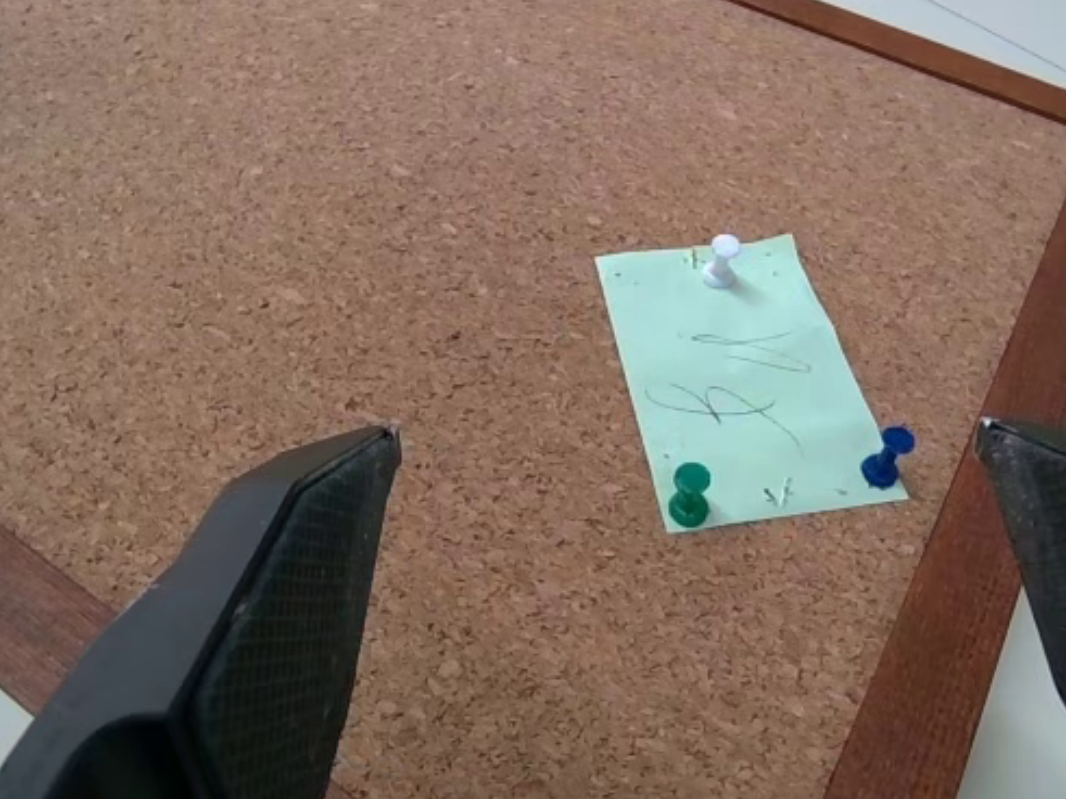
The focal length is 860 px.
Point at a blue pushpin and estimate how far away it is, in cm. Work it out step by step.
Location: (889, 459)
Endpoints: (873, 484), (903, 427)
Span in pixels = √((903 - 873)² + (484 - 427)²) = 64 px
Physical span ≈ 1.3 cm
Distance = focal length × physical span / span in pixels = 860 × 1.3 / 64 = 17.5 cm
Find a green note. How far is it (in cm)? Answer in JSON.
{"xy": [741, 381], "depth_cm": 18.7}
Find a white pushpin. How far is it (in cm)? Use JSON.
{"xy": [724, 257], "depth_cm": 19.8}
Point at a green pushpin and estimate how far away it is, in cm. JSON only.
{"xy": [693, 496], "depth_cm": 16.2}
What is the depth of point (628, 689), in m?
0.143
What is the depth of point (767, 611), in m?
0.154
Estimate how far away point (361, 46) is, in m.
0.256
